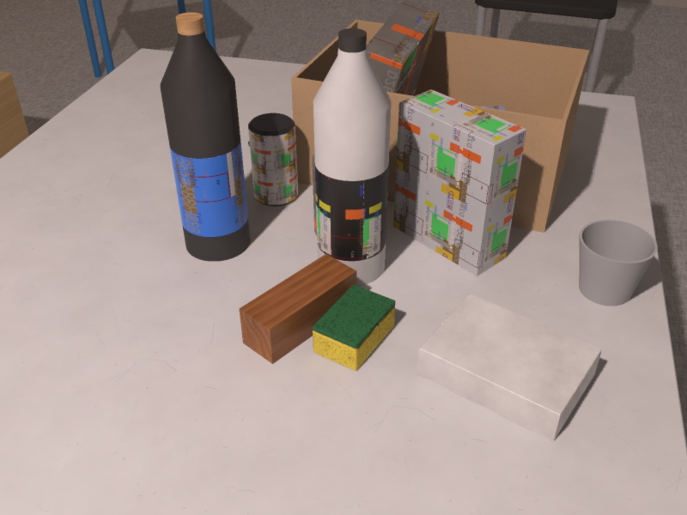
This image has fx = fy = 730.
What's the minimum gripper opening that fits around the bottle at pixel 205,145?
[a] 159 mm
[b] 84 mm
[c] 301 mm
[b] 84 mm
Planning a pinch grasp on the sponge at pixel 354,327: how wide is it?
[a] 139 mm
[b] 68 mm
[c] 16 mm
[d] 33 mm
[b] 68 mm
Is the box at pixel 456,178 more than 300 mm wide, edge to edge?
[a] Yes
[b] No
[b] No
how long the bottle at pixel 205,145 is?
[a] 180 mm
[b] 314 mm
[b] 314 mm
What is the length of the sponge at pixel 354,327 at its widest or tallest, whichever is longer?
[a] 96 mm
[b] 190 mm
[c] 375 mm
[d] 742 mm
[a] 96 mm
